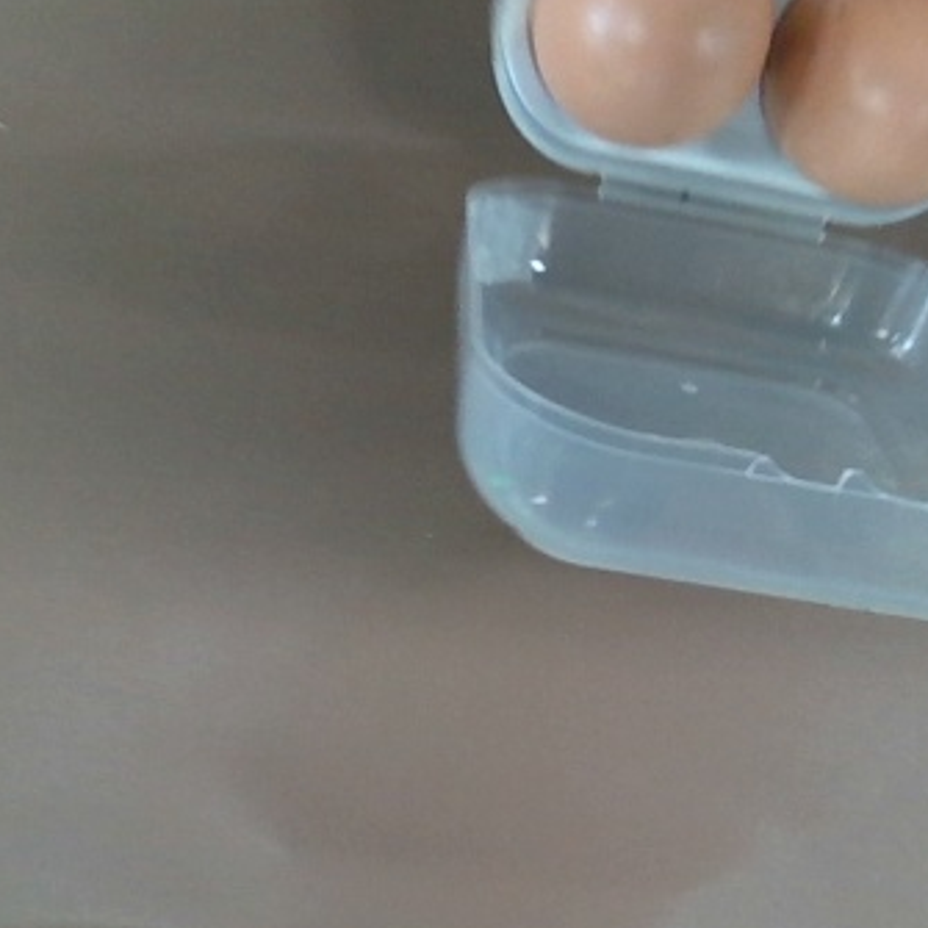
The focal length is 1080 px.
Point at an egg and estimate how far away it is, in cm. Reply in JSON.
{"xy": [649, 40], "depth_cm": 18.5}
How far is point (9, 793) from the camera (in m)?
0.428
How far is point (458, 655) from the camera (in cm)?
37.1
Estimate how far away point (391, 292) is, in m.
0.279
